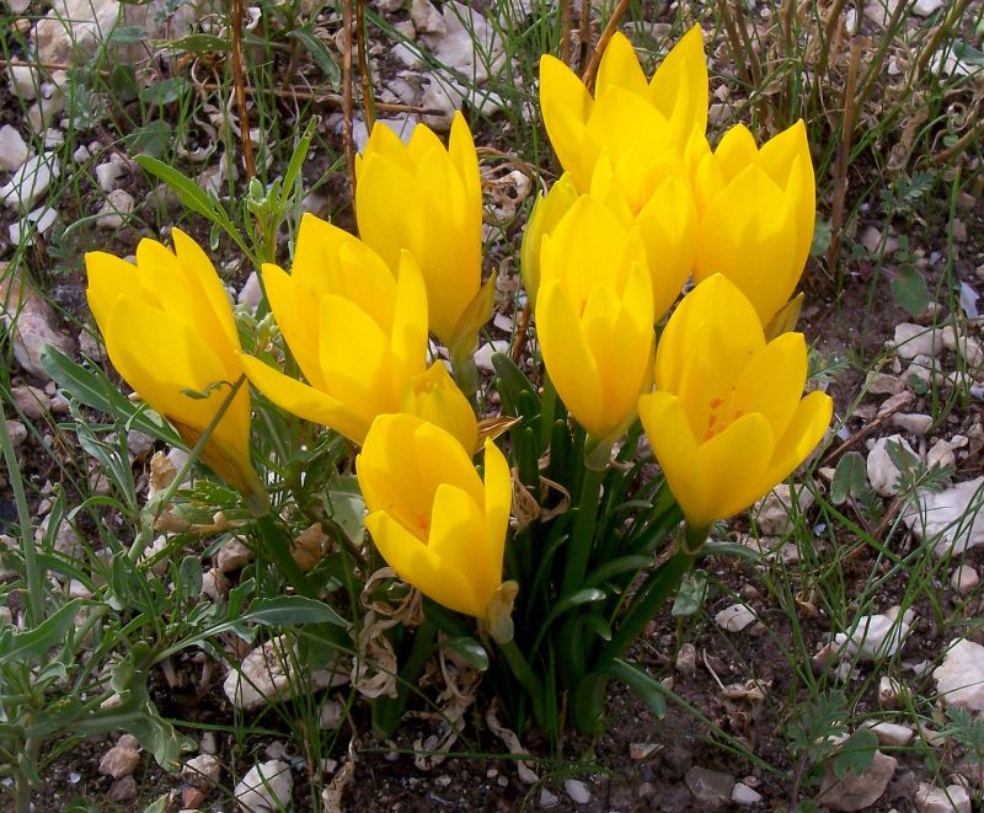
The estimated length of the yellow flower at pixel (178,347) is 51 millimetres.
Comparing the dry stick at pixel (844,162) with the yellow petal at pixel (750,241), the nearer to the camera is the yellow petal.
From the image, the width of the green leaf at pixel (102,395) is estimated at 7 millimetres.
